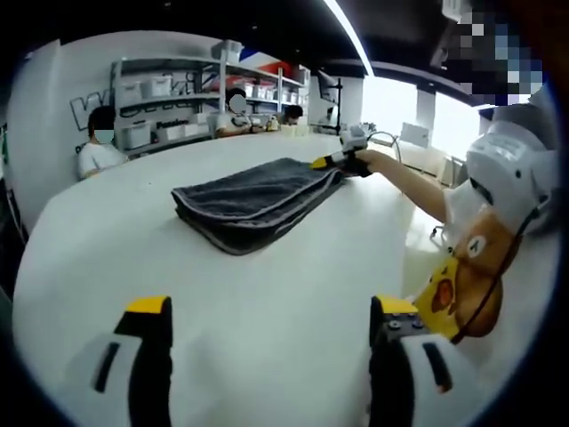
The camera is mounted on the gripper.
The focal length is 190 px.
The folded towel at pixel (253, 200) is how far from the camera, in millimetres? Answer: 282 millimetres
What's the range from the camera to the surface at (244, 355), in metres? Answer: 0.118 metres
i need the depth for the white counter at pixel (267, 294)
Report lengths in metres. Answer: 0.178 metres
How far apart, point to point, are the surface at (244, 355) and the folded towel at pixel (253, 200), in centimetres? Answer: 21.2 centimetres
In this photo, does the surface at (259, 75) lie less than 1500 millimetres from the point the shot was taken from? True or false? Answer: false
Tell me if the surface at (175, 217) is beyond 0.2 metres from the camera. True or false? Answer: true
